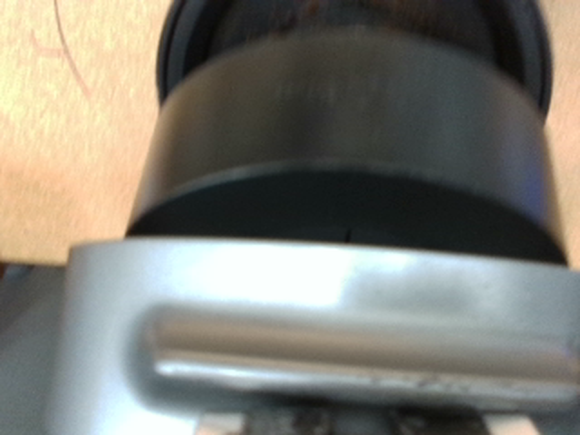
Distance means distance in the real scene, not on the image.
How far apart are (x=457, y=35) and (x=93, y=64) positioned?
0.376m

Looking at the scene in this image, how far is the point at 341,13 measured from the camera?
0.160 m

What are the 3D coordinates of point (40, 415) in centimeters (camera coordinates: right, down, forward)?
(-21.0, 16.2, 45.3)

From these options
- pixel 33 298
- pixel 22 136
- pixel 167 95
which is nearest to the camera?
pixel 167 95

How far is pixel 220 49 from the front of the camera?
172mm

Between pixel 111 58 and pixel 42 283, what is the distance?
263 mm

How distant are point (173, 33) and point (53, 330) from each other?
1.465ft

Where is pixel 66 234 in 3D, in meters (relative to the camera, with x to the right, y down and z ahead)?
(-0.241, 0.019, 0.576)

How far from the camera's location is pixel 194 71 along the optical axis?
172 millimetres

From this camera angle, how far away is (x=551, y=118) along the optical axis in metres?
0.461

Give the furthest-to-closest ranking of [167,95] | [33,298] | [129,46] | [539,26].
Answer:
[33,298]
[129,46]
[167,95]
[539,26]

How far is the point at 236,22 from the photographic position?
16.7cm

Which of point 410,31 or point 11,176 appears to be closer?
point 410,31

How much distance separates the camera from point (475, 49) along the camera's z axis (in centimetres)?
16.7

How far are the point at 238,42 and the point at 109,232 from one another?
0.442 metres

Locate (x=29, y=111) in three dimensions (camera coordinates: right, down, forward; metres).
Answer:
(-0.238, -0.093, 0.494)

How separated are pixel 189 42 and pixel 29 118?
395 millimetres

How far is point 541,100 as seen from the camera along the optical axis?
0.546 feet

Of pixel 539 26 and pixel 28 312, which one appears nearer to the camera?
pixel 539 26

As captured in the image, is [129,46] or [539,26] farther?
[129,46]

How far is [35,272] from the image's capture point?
1.976 ft

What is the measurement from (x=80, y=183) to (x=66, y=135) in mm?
53

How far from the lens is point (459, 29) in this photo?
0.163m
